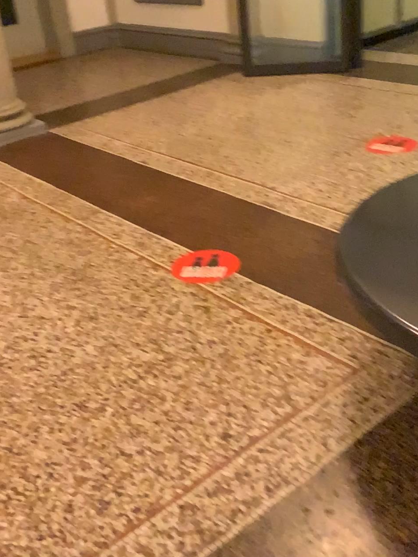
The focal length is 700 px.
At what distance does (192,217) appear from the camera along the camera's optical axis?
3482 mm

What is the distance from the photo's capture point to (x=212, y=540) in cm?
177

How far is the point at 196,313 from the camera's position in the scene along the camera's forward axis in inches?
107

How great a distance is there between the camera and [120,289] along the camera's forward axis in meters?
2.93

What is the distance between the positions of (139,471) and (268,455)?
1.18 feet

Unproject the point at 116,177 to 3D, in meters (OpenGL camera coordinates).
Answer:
(-0.55, 0.60, -4.12)

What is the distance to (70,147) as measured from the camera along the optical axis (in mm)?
4737

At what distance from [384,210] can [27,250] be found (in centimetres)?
180

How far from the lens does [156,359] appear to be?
8.09ft

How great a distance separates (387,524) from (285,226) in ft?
5.65

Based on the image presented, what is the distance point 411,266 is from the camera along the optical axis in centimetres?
196

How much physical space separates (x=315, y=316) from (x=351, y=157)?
1.68 meters

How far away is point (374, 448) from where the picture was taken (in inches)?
78.2

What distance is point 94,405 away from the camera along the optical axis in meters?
2.27

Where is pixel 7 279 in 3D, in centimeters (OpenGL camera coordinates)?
(-89, -1, -310)

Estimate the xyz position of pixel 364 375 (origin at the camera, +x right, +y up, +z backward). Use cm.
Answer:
(49, -30, -226)

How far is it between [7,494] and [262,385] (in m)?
0.82
